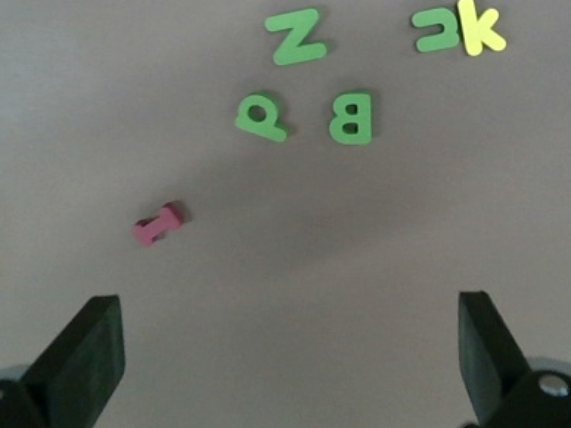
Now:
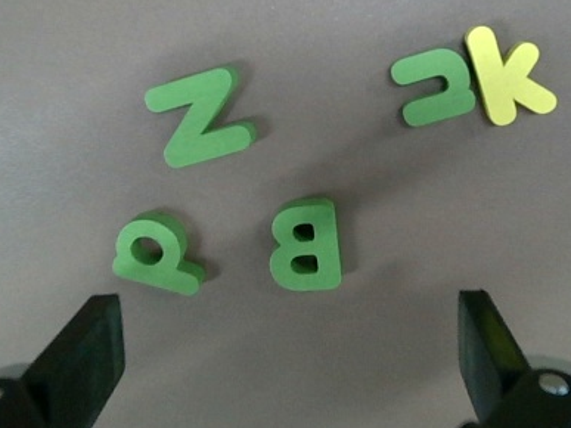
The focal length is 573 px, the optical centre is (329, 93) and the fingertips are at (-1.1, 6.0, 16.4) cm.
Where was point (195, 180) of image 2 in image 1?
[289, 74]
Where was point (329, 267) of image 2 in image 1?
[364, 131]
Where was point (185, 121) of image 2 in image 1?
[287, 38]
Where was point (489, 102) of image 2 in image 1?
[467, 41]
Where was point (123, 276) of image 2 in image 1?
[240, 128]
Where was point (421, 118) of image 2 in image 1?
[426, 48]
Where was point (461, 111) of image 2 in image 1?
[450, 45]
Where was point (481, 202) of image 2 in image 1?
[457, 101]
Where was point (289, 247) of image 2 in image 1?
[342, 117]
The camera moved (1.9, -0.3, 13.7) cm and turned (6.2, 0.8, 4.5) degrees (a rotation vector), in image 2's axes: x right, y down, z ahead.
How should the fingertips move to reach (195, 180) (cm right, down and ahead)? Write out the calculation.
In image 1: (289, 74)
Lens distortion: small
With the camera's turn undone = (289, 74) rotated by (-6.2, -0.8, -4.5) degrees = (282, 140)
Disparity in x = 282 - 195 = 87 px
Pixels from centre = 282 - 329 = -47 px
Depth = (focal length · move right - pixels from centre · move ahead) / disparity = (573 · 1.9 - (-47) · 13.7) / 87 = (1088.7 - (-643.9)) / 87 = 1732.6 / 87 = 19.9 cm
Right of the camera = (x - centre x) · depth / focal length = (195 - 329) · 19.9 / 573 = -4.7 cm
Down from the camera = (y - centre y) · depth / focal length = (180 - 93) · 19.9 / 573 = 3.0 cm
From the fingertips = (right, down, depth) - fingertips = (-4.7, 3.0, 19.9) - (-1.1, 6.0, 16.4) = (-3.6, -3.0, 3.5) cm
Between the fingers? no
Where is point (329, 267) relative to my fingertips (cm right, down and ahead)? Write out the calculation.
In image 1: (364, 131)
Lens distortion: small
With the camera's turn undone = (364, 131) rotated by (-6.2, -0.8, -4.5) degrees = (362, 191)
Disparity in y = 191 - 267 = -76 px
Pixels from centre = 191 - 93 = 98 px
Depth = (focal length · move down - pixels from centre · move ahead) / disparity = (573 · (-0.3) - 98 · 13.7) / (-76) = (-171.9 - 1342.6) / (-76) = -1514.5 / (-76) = 19.9 cm
Right of the camera = (x - centre x) · depth / focal length = (329 - 329) · 19.9 / 573 = 0.0 cm
Down from the camera = (y - centre y) · depth / focal length = (267 - 93) · 19.9 / 573 = 6.0 cm
From the fingertips = (right, down, depth) - fingertips = (0.0, 6.0, 19.9) - (-1.1, 6.0, 16.4) = (1.1, 0.0, 3.5) cm
Between the fingers? no
